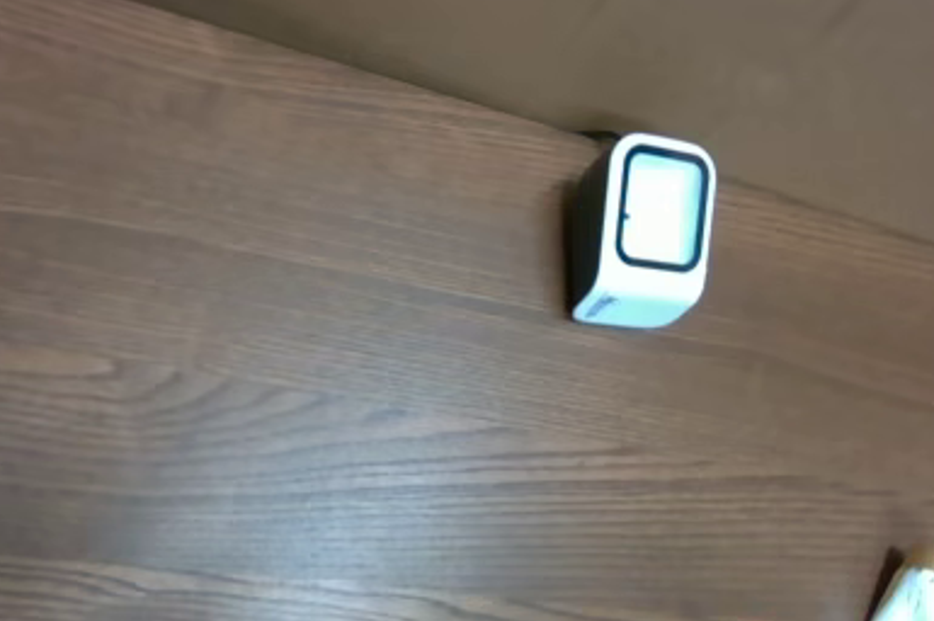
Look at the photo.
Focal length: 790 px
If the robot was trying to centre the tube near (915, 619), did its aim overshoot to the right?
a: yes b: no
b: no
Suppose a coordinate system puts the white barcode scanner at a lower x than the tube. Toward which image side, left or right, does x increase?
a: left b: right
b: right
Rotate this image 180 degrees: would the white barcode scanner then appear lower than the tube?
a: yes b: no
a: yes
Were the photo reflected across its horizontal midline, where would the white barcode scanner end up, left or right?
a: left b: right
b: right
